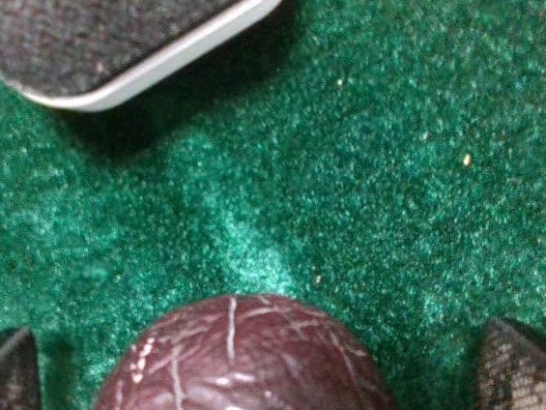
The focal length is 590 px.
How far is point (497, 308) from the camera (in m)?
0.13
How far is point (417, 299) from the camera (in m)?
0.13
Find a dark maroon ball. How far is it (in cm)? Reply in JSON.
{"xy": [235, 369], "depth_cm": 9.4}
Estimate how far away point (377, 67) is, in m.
0.12
